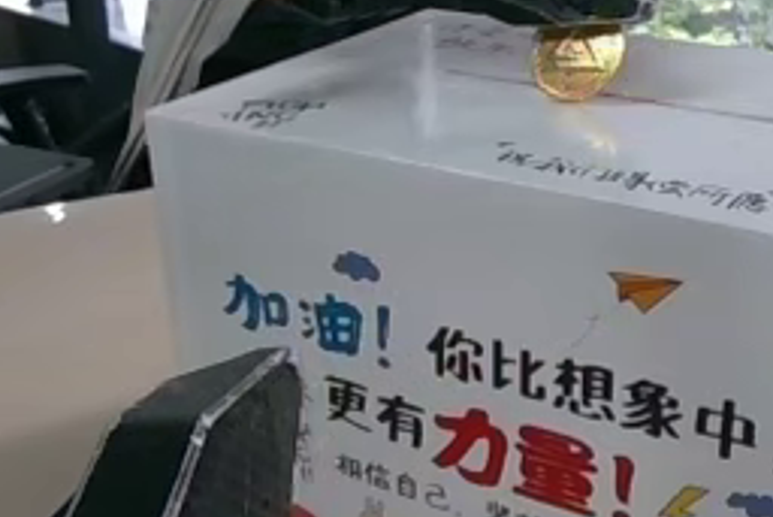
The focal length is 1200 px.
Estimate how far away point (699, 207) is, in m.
0.21
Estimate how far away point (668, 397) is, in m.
0.22
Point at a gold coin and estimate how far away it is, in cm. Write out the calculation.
Location: (575, 61)
Edge pixels: (532, 65), (620, 65)
Size in pixels = 620 - 532 = 88 px
Actual size ~ 2.0 cm
Distance from the camera = focal length * actual size / size in pixels = 1200 * 2.0 / 88 = 27.3 cm
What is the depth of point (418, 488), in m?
0.26
